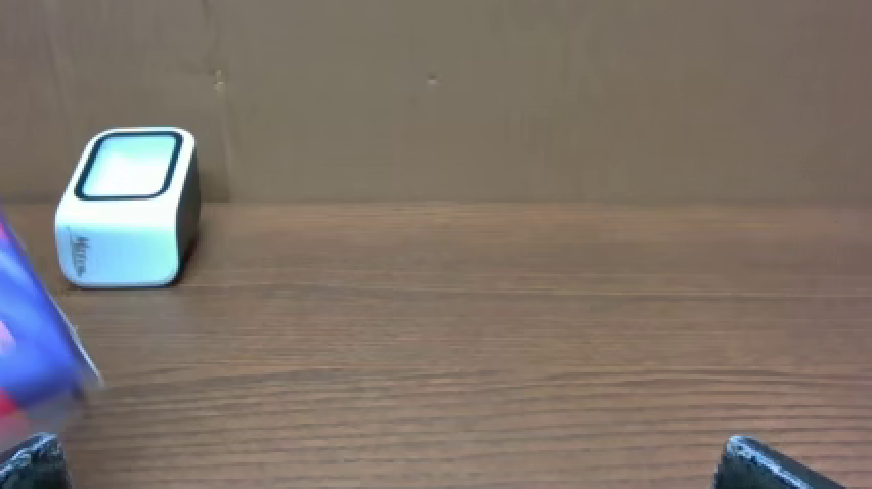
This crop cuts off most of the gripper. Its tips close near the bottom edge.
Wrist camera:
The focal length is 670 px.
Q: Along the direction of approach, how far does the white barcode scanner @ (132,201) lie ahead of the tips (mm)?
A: 385mm
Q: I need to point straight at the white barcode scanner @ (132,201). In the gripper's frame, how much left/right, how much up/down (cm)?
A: Left by 19.3cm, down by 11.6cm
